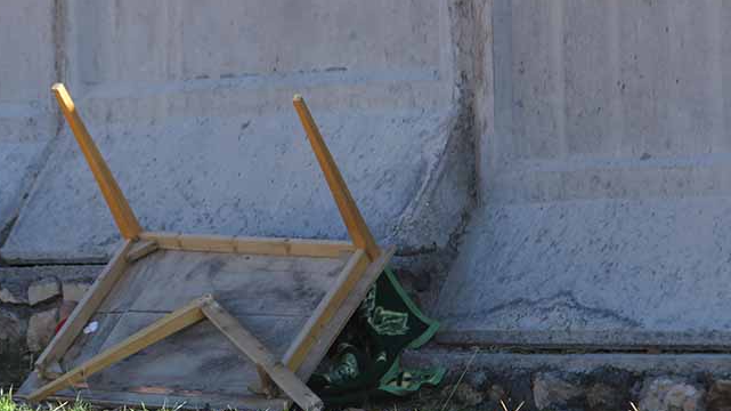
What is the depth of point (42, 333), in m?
17.375
